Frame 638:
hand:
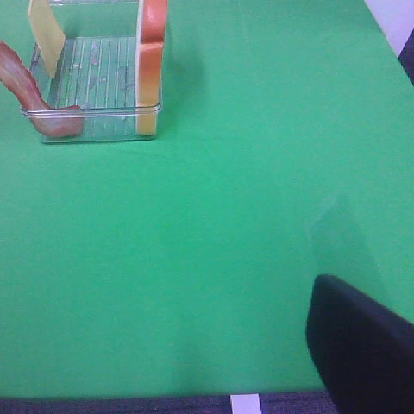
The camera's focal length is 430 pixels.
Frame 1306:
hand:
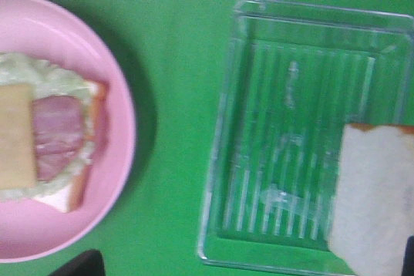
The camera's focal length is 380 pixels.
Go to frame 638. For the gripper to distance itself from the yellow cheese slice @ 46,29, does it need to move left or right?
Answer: right
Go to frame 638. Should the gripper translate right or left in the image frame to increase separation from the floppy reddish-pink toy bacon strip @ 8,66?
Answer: right
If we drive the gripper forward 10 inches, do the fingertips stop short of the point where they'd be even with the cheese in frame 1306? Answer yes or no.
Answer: no
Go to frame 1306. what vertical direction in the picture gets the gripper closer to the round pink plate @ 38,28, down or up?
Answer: up
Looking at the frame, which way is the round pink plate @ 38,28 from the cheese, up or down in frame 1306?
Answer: up
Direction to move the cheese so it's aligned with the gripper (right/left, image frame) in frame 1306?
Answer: right
